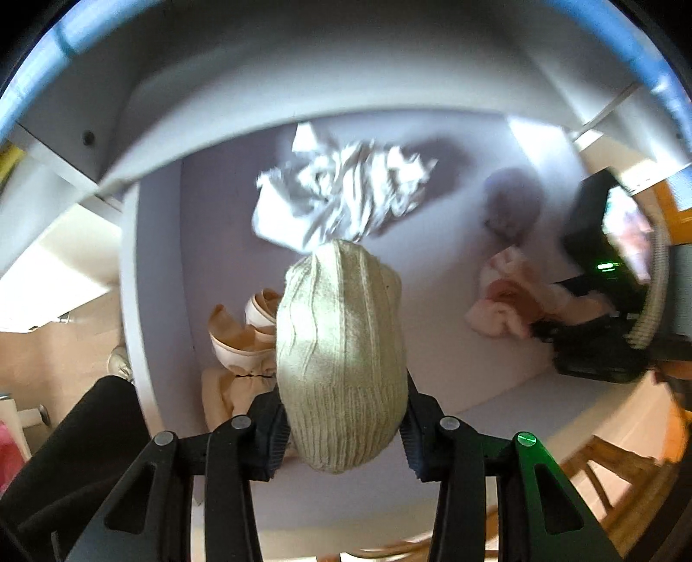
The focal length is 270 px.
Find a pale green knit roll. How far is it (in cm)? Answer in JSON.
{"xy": [340, 342], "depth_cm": 8.0}
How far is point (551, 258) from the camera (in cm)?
26.4
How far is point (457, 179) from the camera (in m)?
0.259
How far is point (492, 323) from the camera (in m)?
0.246
